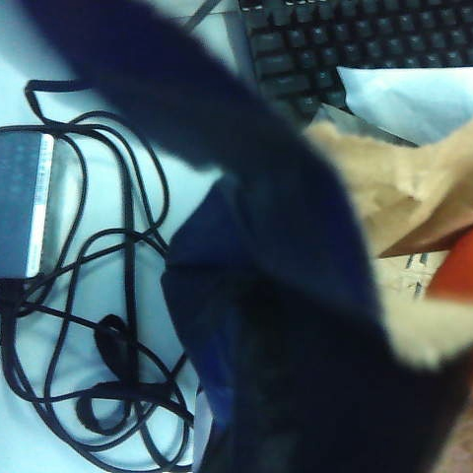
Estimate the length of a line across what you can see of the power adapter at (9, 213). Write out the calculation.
Real size ≈ 10.9 cm
Edge pixels: (3, 278), (18, 131)
Apparent size = √((18 - 3)² + (278 - 131)²) = 148 px
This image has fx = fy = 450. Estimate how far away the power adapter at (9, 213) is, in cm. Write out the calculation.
Depth = focal length × real size / apparent size = 450 × 10.9 / 148 = 33.1 cm
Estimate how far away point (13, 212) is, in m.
0.317
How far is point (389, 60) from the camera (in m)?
0.377
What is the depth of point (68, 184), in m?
0.354
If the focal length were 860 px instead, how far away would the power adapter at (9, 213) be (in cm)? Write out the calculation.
Depth = focal length × real size / apparent size = 860 × 10.9 / 148 = 63.3 cm
